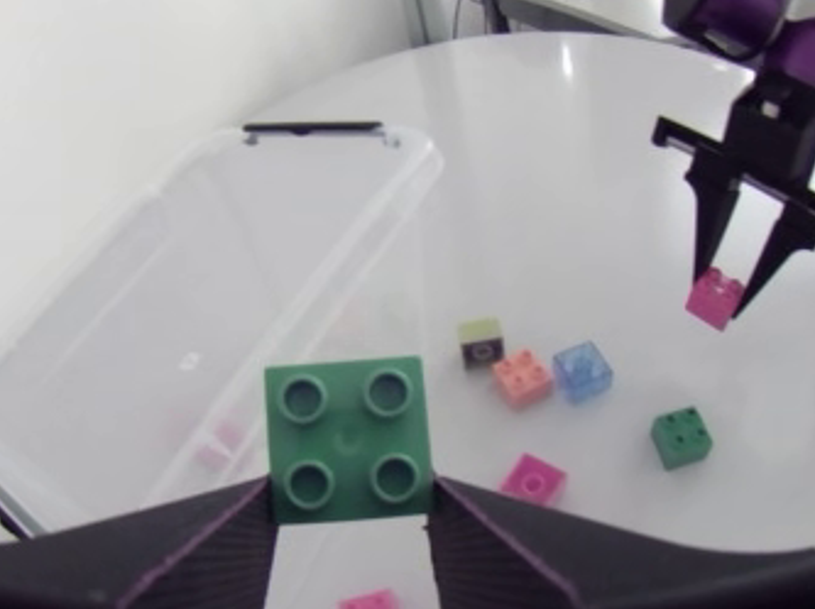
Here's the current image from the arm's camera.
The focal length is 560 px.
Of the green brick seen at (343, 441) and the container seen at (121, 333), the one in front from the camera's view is the green brick.
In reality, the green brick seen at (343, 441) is 31mm wide.
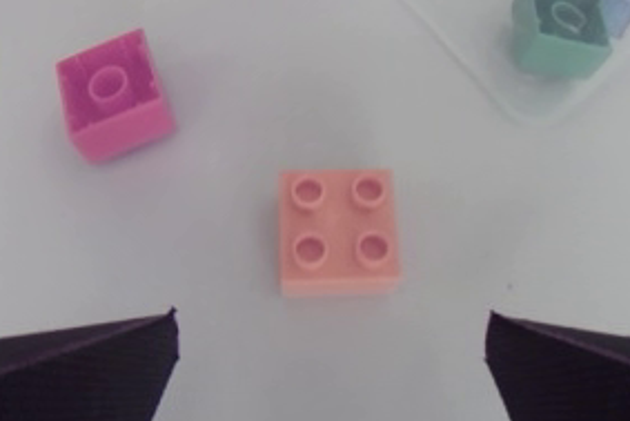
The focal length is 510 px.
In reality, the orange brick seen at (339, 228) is 30mm wide.
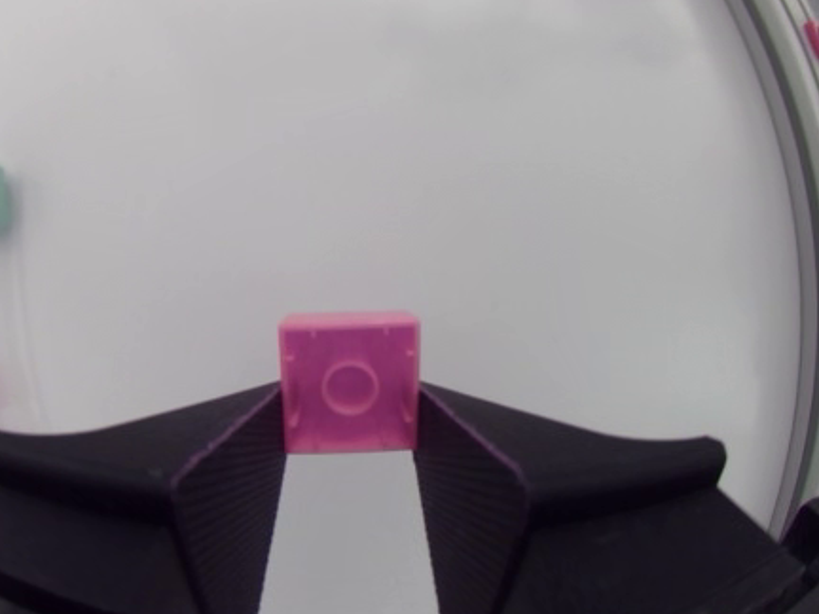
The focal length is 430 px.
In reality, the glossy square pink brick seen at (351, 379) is 31mm wide.
